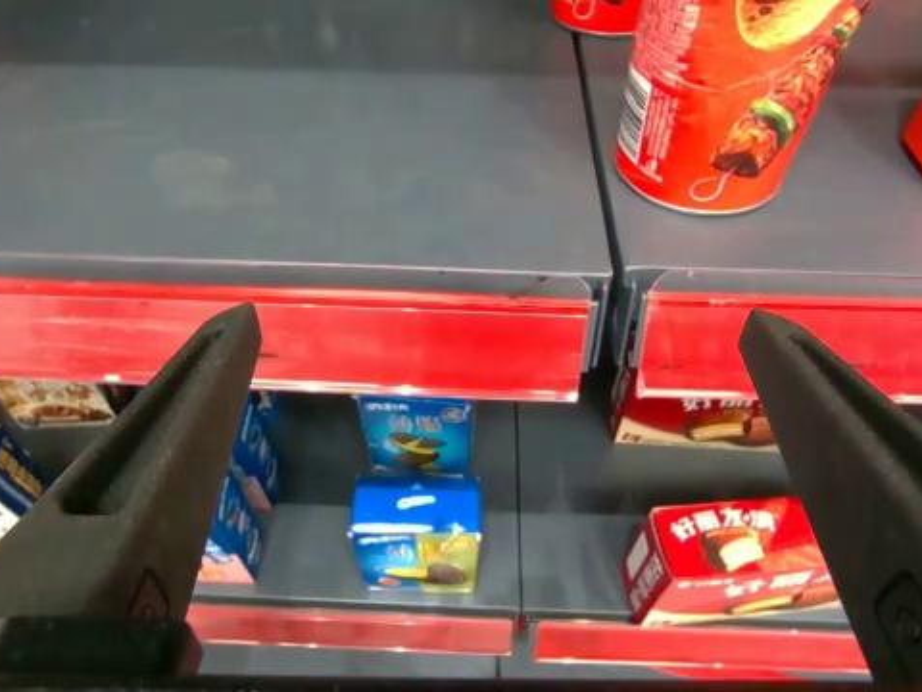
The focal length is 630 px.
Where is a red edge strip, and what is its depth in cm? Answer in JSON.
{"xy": [337, 621], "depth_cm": 54.6}
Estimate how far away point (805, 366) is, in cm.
10.2
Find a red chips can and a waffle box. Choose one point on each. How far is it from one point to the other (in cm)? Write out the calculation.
Red chips can: pixel (734, 64), depth ≈ 19.7 cm
Waffle box: pixel (725, 560), depth ≈ 45.9 cm
Gap across the image ≈ 27.0 cm
Depth gap = 45.9 - 19.7 = 26.2 cm
Straight-line distance = sqrt(gap across the image^2 + depth gap^2) = sqrt(27.0^2 + 26.2^2) = 37.6 cm
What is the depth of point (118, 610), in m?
0.068
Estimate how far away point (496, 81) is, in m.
0.301
